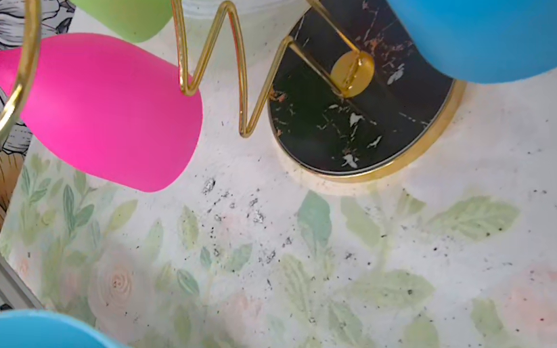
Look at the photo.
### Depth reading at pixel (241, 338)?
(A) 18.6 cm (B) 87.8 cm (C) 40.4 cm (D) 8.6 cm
C

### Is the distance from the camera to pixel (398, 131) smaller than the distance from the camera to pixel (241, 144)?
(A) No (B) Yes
B

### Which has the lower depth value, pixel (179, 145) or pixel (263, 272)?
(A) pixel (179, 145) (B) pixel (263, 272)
A

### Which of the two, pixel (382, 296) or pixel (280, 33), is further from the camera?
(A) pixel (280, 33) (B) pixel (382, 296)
A

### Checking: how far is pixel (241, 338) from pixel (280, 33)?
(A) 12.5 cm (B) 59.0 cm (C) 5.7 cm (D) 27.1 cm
D

